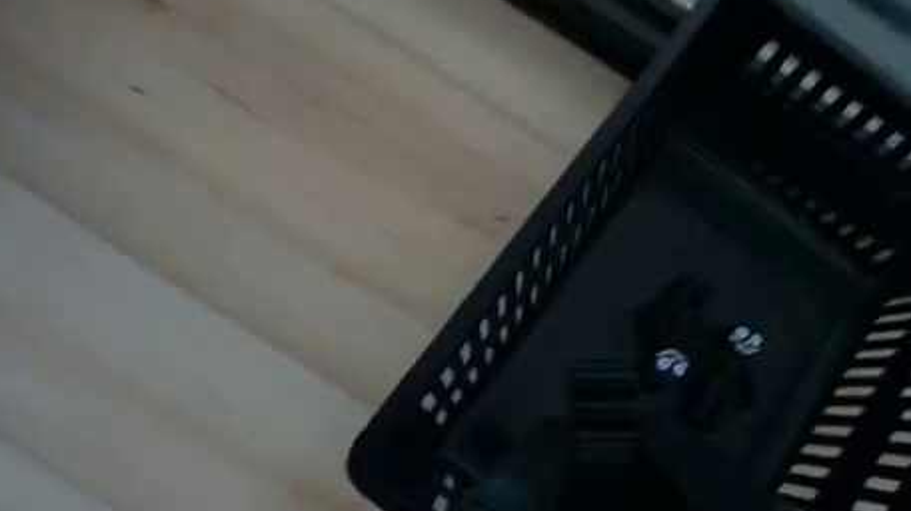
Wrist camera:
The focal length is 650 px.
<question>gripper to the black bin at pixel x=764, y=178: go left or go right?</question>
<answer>right</answer>
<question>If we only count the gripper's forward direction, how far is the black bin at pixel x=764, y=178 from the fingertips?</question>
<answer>about 4.5 inches</answer>
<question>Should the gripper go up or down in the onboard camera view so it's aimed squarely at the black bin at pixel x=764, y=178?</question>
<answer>up</answer>
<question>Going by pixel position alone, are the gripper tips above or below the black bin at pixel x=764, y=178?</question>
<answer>below</answer>
